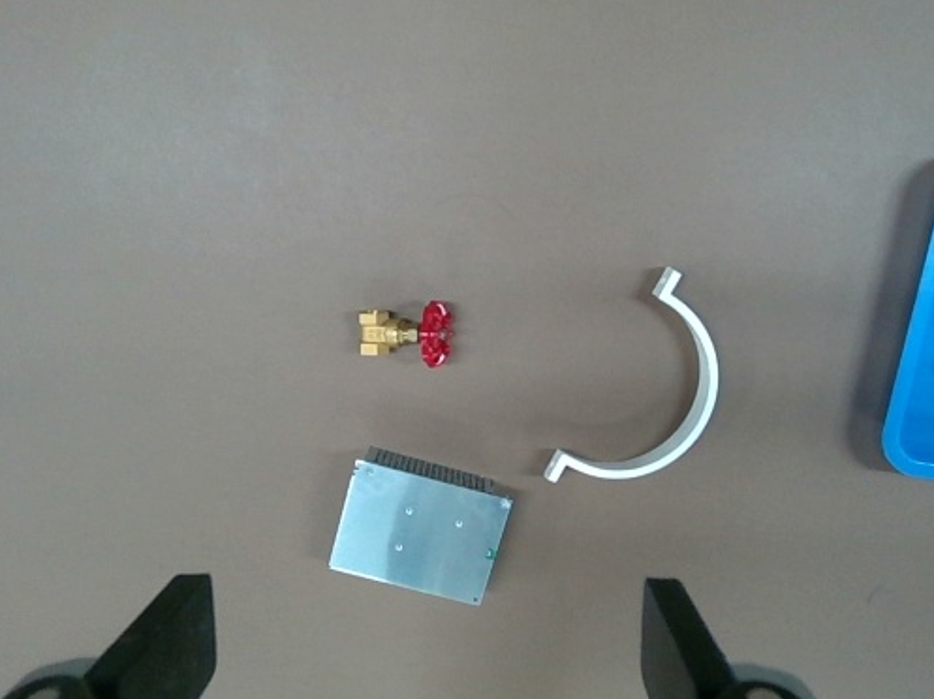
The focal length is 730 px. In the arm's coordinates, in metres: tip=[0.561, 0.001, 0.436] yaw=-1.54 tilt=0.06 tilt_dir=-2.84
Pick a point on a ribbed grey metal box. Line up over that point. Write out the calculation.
Ribbed grey metal box: at (423, 523)
Where the gripper would land: (453, 342)
Gap right in the picture ≈ -0.027 m
Gap up in the picture ≈ -0.143 m
Picture right, in the arm's axes = (cos(yaw), sin(yaw)) = (cos(-1.54), sin(-1.54)) = (0.031, -1.000)
Picture up, in the arm's axes = (-sin(yaw), cos(yaw)) = (1.000, 0.031)
Move = gap right * picture right + gap up * picture up = -0.027 * (0.031, -1.000) + (-0.143) * (1.000, 0.031) = (-0.144, 0.023) m
Target = tip + move = (0.561, 0.001) + (-0.144, 0.023) = (0.417, 0.024) m
Length of the move = sqrt((-0.144)^2 + 0.023^2) = 0.146 m
Lined up before the move (within 0.02 m)? 0.146 >= 0.02, so no
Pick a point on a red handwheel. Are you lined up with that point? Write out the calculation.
Red handwheel: at (436, 333)
Where the gripper would land: (453, 342)
Gap right in the picture ≈ -0.013 m
Gap up in the picture ≈ 0.012 m
Picture right, in the arm's axes = (cos(yaw), sin(yaw)) = (cos(-1.54), sin(-1.54)) = (0.031, -1.000)
Picture up, in the arm's axes = (-sin(yaw), cos(yaw)) = (1.000, 0.031)
Move = gap right * picture right + gap up * picture up = -0.013 * (0.031, -1.000) + 0.012 * (1.000, 0.031) = (0.012, 0.013) m
Target = tip + move = (0.561, 0.001) + (0.012, 0.013) = (0.573, 0.014) m
Length of the move = sqrt(0.012^2 + 0.013^2) = 0.018 m
Lined up (within 0.02 m)? 0.018 < 0.02, so yes
